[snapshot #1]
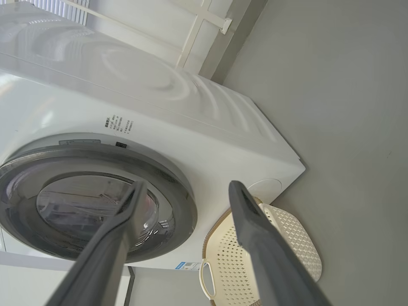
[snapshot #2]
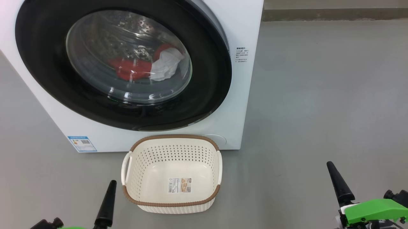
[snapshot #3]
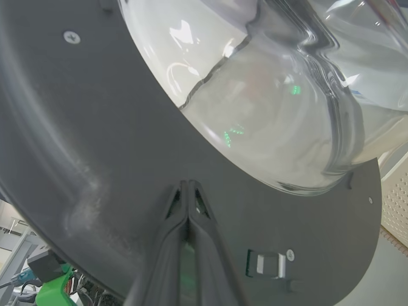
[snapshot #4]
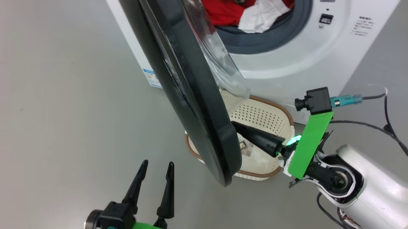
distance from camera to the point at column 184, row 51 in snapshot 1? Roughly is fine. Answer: 114 cm.
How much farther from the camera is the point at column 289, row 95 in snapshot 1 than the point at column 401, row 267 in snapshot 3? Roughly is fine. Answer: 29 cm.
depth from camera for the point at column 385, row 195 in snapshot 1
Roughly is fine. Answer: 42 cm.
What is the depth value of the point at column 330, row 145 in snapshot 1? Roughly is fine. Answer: 55 cm.
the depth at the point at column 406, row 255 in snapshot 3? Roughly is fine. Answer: 44 cm.
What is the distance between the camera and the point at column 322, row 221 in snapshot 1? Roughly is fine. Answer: 50 cm.
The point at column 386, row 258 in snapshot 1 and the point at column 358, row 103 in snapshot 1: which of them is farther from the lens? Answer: The point at column 358, row 103 in snapshot 1.
